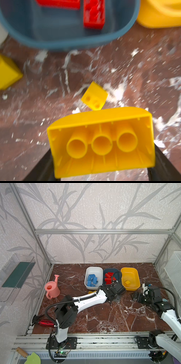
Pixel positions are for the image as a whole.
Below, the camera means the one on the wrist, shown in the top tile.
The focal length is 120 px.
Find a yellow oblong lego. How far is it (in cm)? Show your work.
Position in the image: (101, 139)
Opposite edges: (50, 147), (153, 135)
Apparent span = √((153 − 50)² + (147 − 135)²) = 104 px
Physical span ≈ 6.2 cm
Distance from the camera = focal length × physical span / apparent span = 120 × 6.2 / 104 = 7.2 cm
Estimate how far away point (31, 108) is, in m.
0.184
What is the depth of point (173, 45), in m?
0.231
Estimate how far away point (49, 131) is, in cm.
7.2
